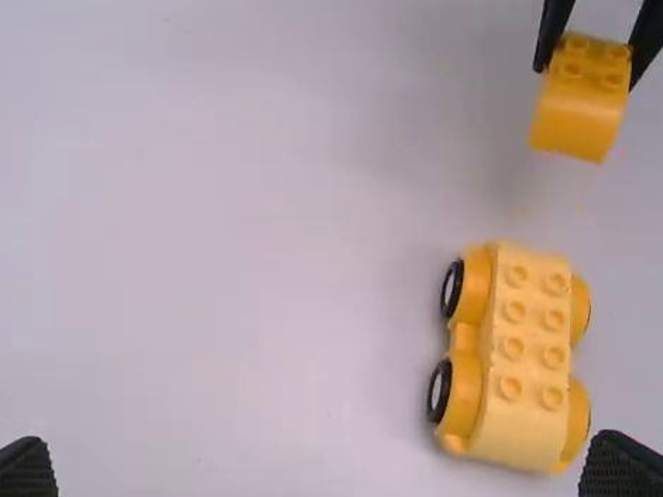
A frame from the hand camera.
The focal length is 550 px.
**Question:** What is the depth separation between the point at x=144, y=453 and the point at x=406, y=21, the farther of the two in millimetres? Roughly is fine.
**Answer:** 125 mm

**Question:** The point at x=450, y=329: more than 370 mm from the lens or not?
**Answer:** nope

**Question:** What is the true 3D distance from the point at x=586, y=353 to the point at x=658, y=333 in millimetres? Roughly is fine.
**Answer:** 40 mm

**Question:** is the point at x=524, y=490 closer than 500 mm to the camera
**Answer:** yep

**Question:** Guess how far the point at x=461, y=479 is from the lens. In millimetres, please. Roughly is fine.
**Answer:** 229 mm

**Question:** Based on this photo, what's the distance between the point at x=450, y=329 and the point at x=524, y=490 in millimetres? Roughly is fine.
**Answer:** 73 mm

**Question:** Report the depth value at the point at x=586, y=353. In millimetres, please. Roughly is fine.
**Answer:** 258 mm

